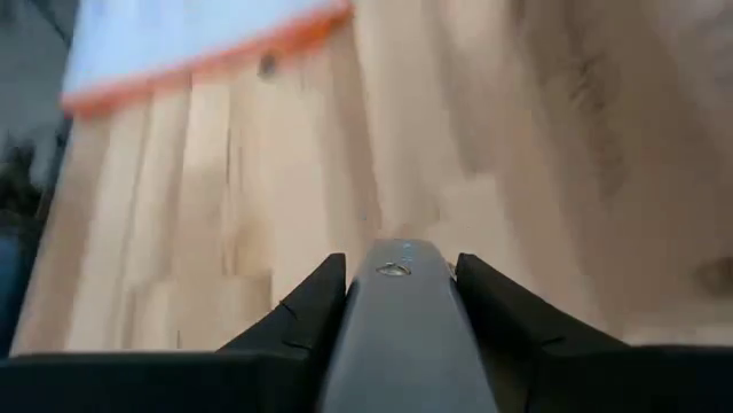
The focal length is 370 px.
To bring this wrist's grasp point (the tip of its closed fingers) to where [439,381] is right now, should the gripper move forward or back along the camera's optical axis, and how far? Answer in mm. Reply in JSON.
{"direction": "back", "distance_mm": 42}

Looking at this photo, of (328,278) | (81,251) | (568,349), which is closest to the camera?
(568,349)

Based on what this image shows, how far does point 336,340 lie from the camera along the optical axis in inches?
3.07

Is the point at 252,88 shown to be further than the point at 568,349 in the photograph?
Yes

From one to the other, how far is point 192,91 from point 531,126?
318 millimetres

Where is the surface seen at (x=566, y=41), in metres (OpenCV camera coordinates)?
(0.168, -0.137, 0.306)

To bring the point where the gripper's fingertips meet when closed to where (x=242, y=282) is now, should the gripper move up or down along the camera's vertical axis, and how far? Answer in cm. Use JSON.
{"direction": "down", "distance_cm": 3.9}

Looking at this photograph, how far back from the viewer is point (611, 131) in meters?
0.269

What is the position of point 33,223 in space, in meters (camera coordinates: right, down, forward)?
(-0.300, 0.014, 0.337)

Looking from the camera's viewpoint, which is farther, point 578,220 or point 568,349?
point 578,220

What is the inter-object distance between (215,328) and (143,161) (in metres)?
0.182

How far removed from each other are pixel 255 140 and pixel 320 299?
28.3cm

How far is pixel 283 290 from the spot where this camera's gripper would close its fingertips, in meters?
0.185

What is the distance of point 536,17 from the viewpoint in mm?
322

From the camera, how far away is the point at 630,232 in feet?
0.794

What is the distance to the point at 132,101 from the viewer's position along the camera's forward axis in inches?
15.21

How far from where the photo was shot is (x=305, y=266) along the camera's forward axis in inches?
11.00

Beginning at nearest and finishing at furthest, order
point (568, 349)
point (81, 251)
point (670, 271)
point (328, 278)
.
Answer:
point (568, 349) → point (328, 278) → point (670, 271) → point (81, 251)

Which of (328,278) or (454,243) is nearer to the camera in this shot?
(328,278)

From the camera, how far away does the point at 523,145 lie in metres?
0.280

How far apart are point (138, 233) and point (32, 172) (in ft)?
0.462

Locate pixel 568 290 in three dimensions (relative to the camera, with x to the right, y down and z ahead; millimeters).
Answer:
(131, 53, 237)

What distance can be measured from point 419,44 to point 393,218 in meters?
0.169

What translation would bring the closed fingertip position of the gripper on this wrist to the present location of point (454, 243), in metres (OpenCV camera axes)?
(0.054, 0.007, 0.154)

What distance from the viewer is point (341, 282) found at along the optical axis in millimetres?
86

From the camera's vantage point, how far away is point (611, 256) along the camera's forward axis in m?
0.239

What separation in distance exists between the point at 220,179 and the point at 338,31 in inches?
7.20
